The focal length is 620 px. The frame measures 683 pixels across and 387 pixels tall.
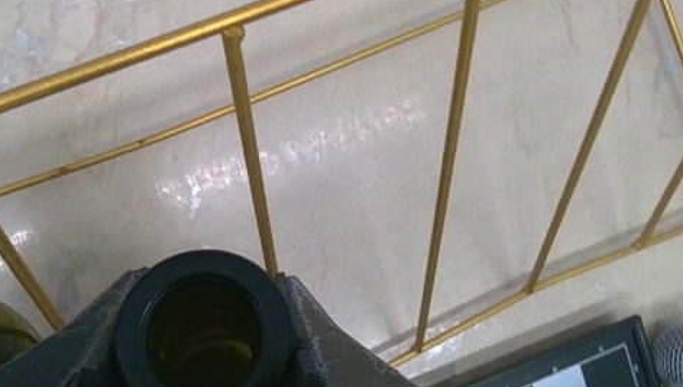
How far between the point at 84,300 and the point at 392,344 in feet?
0.64

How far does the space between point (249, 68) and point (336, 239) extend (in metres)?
0.12

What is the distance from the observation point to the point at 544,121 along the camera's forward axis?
0.44 metres

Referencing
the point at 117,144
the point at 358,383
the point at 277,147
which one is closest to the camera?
the point at 358,383

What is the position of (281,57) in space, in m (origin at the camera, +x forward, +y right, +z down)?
(0.385, -0.038, -0.085)

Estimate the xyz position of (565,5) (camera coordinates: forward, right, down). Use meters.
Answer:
(0.449, 0.150, -0.129)

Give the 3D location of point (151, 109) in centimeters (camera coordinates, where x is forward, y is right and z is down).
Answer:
(36.0, -11.4, -5.0)

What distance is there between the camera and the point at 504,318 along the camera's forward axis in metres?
0.43

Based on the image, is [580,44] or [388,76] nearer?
[388,76]

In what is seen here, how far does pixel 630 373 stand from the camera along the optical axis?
441 millimetres

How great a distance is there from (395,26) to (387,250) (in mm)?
144

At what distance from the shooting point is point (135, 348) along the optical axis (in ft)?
0.35

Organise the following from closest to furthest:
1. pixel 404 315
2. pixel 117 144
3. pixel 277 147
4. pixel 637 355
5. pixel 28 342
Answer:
pixel 28 342 → pixel 117 144 → pixel 277 147 → pixel 404 315 → pixel 637 355

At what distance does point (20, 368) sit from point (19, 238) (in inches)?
11.38

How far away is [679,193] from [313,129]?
0.27m

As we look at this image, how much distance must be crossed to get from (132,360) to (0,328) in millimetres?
118

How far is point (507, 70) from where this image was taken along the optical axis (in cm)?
43.5

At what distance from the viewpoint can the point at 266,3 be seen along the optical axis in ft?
0.56

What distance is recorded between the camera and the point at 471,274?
1.399 feet

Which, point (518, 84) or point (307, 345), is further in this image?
point (518, 84)

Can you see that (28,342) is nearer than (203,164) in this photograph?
Yes

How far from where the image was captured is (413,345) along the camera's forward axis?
410mm

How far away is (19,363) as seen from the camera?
0.09 meters
